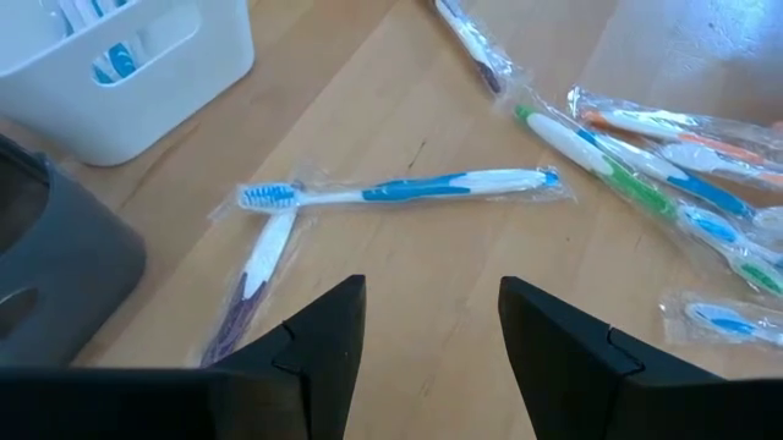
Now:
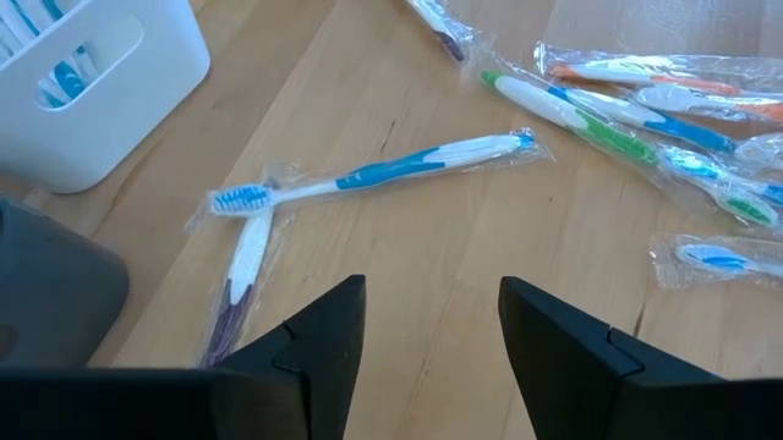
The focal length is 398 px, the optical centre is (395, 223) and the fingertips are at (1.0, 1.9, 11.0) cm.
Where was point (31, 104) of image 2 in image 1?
[84, 79]
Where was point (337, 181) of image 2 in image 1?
[363, 192]
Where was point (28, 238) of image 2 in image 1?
[66, 206]
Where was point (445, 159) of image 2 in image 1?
[471, 185]
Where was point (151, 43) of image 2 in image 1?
[203, 36]
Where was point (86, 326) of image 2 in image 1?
[98, 301]
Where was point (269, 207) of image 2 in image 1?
[294, 207]
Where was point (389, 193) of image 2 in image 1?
[412, 210]
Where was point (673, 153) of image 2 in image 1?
[693, 211]
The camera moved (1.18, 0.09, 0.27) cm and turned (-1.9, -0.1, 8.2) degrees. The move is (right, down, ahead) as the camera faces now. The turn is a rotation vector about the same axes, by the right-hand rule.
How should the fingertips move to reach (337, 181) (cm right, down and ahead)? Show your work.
Same point in image 1: (363, 192)
Lens distortion: small
Without the rotation = (363, 192) rotated by (1.9, 0.1, -8.2) degrees = (359, 184)
Disparity in x = 359 - 337 = 22 px
Pixels from centre = 359 - 395 = -36 px
Depth = (focal length * move right - pixels from centre * move ahead) / disparity = (398 * 1.18 - (-36) * 0.27) / 22 = (469.64 - (-9.72)) / 22 = 479.36 / 22 = 21.8 cm
Right of the camera = (x - centre x) * depth / focal length = (337 - 395) * 21.8 / 398 = -3.2 cm
Down from the camera = (y - centre y) * depth / focal length = (181 - 223) * 21.8 / 398 = -2.3 cm
Offset = (right, down, depth) - fingertips = (-3.2, -2.3, 21.8) - (1.0, 1.9, 11.0) = (-4.2, -4.2, 10.8) cm
Between the fingers? no
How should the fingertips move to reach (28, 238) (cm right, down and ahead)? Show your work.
Same point in image 1: (66, 206)
Lens distortion: small
Without the rotation = (66, 206) rotated by (1.9, 0.1, -8.2) degrees = (67, 240)
Disparity in x = 67 - 28 = 39 px
Pixels from centre = 67 - 395 = -328 px
Depth = (focal length * move right - pixels from centre * move ahead) / disparity = (398 * 1.18 - (-328) * 0.27) / 39 = (469.64 - (-88.56)) / 39 = 558.2 / 39 = 14.3 cm
Right of the camera: about -13.4 cm
Down from the camera: about 0.5 cm
Offset = (right, down, depth) - fingertips = (-13.4, 0.5, 14.3) - (1.0, 1.9, 11.0) = (-14.4, -1.4, 3.3) cm
Between the fingers? no
